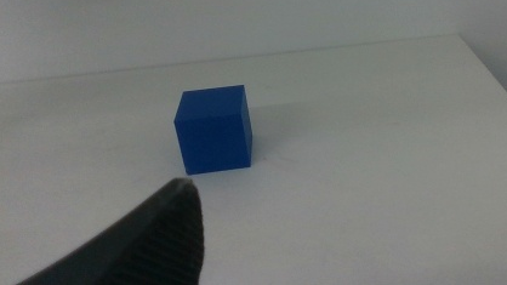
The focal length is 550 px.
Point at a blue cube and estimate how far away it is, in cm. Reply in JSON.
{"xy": [211, 117], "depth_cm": 42.9}
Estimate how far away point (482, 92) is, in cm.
54.4
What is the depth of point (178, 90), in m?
0.60
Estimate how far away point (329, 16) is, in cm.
65.7
